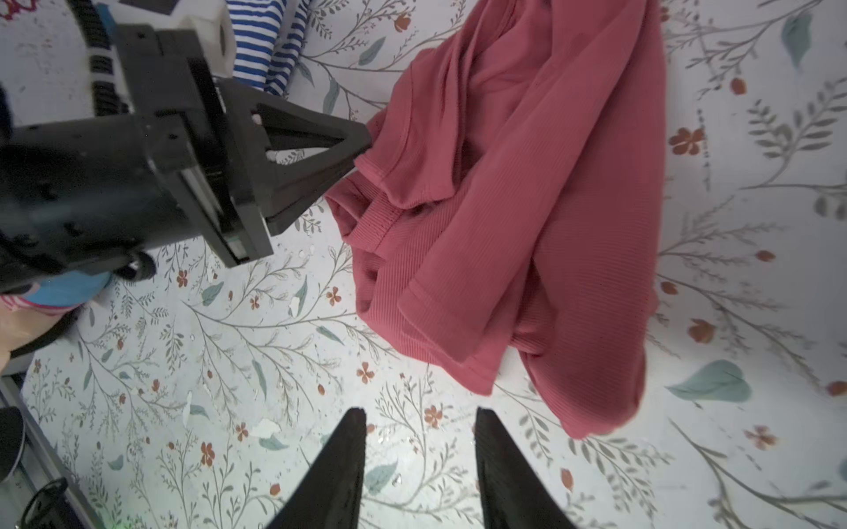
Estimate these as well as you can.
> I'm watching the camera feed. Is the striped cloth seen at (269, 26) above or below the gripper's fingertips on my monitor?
above
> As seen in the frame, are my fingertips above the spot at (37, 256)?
no
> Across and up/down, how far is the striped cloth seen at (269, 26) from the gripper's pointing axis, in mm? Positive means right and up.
(-142, 146)
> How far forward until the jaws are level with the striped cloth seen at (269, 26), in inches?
10.6
